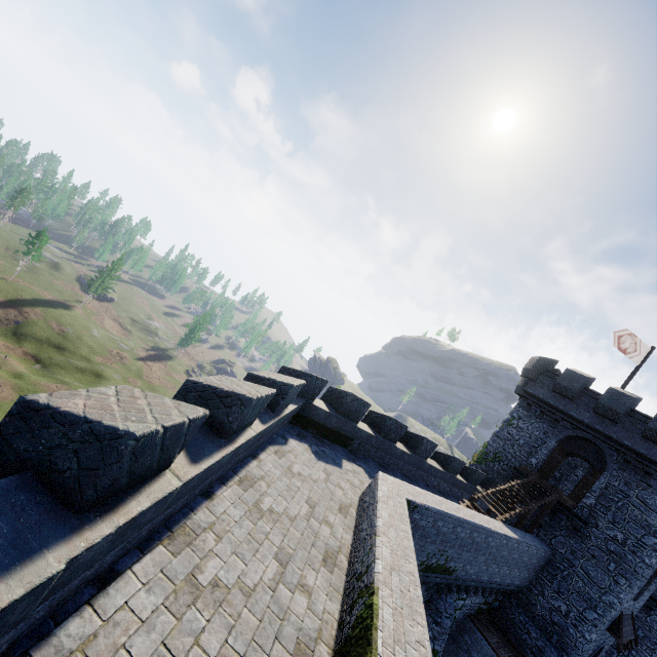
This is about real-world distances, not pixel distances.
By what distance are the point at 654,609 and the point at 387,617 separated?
35.1m

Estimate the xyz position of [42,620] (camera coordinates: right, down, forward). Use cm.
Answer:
(-262, 268, 301)

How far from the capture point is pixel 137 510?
343cm

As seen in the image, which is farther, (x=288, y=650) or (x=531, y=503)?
(x=531, y=503)

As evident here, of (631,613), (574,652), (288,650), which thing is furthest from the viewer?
(631,613)

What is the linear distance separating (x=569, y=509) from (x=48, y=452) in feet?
83.0

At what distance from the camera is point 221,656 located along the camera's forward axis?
3.80 m

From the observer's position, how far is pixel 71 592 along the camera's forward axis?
3201 millimetres

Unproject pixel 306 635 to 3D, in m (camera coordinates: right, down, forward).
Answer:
(-0.32, 4.45, 4.76)

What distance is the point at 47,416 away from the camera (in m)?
3.10

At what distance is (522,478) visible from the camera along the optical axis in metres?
21.7

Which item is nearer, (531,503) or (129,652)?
(129,652)

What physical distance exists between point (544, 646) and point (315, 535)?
19932mm

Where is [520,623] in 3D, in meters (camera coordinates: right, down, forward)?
(10.79, 16.55, 18.42)

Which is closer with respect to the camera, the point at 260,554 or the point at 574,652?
the point at 260,554

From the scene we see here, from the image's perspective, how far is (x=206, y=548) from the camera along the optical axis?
16.2ft

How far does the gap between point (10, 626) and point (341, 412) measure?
11316mm

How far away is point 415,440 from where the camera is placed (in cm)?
1695

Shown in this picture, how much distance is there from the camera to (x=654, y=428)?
18297 millimetres

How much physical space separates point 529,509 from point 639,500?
20.1 ft

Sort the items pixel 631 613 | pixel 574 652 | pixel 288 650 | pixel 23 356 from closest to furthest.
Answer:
pixel 288 650
pixel 574 652
pixel 631 613
pixel 23 356

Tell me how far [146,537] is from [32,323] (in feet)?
245

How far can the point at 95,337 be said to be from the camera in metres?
68.2
